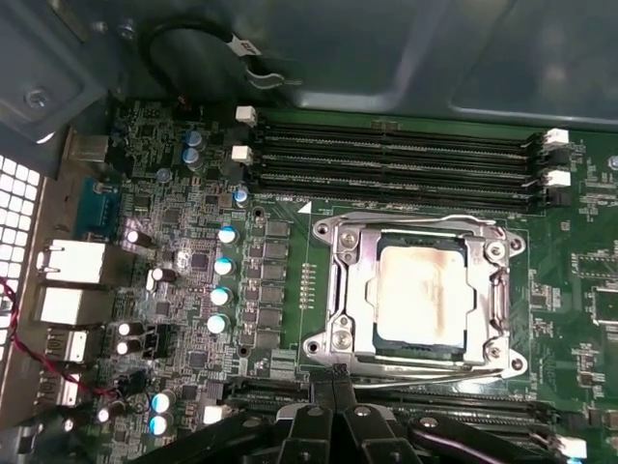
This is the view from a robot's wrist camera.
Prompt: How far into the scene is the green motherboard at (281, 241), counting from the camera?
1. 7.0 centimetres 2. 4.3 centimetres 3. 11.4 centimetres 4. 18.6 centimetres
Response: 4. 18.6 centimetres

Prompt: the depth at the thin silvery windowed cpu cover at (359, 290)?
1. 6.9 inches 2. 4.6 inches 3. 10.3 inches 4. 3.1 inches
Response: 1. 6.9 inches

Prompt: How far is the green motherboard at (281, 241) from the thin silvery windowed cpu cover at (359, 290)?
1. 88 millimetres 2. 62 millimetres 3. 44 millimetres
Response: 3. 44 millimetres

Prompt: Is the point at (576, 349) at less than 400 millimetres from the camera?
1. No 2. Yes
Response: 2. Yes

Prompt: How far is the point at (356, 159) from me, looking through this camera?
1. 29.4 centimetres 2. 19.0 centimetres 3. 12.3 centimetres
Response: 2. 19.0 centimetres

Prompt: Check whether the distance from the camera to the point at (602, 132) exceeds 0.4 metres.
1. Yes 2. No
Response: 2. No

